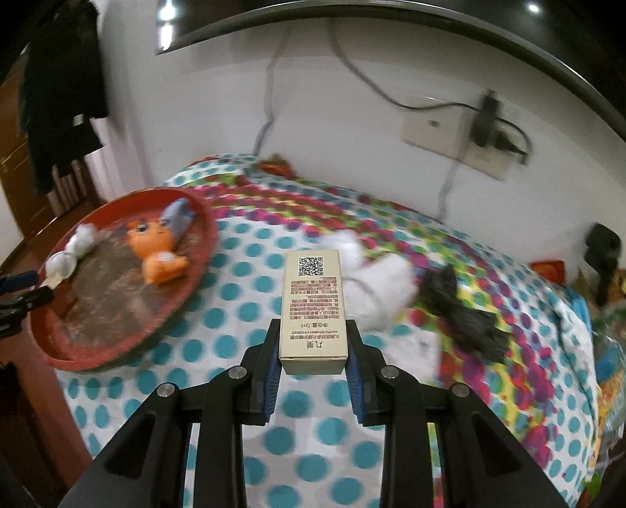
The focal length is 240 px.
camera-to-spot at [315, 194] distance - 39.8 centimetres
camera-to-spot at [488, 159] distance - 25.6 centimetres
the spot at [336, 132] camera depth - 36.2 centimetres
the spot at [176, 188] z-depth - 32.7 centimetres
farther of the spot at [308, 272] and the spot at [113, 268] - The spot at [113, 268]
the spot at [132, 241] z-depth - 20.8 centimetres
